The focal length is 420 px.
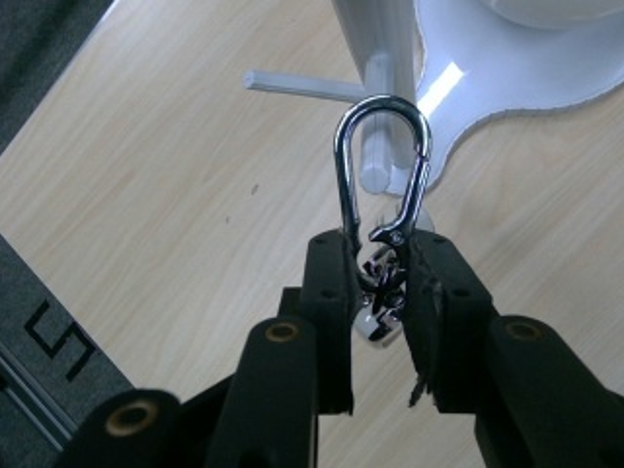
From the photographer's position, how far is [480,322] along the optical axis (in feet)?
0.242

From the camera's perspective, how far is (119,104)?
36.9 centimetres

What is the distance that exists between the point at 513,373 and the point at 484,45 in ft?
0.938

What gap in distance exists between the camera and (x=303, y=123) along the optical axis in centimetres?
32.8

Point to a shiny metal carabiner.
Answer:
(383, 170)

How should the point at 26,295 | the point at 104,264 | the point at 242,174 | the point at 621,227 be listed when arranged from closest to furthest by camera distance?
the point at 621,227
the point at 242,174
the point at 104,264
the point at 26,295

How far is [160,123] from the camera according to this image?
14.13 inches

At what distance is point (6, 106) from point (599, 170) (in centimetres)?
153.1

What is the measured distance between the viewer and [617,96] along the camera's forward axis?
10.70 inches

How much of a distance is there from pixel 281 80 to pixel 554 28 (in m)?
0.196

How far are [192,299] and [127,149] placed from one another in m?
0.138

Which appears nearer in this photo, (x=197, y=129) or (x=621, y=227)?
(x=621, y=227)

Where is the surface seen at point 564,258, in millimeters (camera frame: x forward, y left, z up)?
(278, -174, -17)

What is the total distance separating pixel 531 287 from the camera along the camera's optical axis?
283mm

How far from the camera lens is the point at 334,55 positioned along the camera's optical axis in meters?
0.324

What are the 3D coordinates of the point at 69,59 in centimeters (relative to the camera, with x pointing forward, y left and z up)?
(125.0, 68.7, 49.6)

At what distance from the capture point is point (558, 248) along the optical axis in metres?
0.279

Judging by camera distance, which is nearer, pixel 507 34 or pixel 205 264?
pixel 507 34
